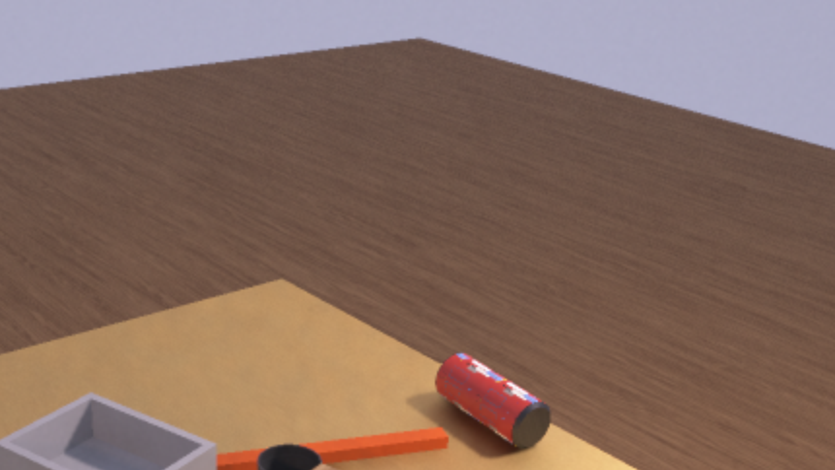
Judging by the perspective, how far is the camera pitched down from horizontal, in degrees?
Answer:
20
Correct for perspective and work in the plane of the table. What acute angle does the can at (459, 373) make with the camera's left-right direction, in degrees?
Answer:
52
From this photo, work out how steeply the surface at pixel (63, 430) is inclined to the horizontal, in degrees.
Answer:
90
